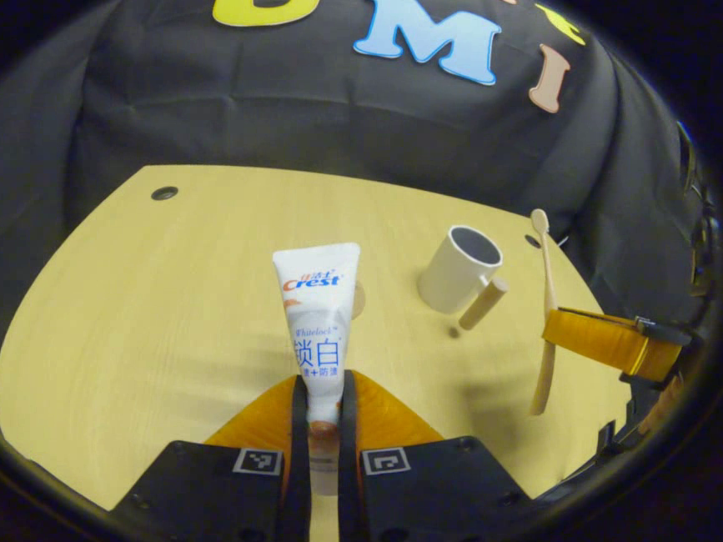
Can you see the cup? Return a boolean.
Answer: true
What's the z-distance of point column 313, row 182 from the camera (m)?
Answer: 0.585 metres
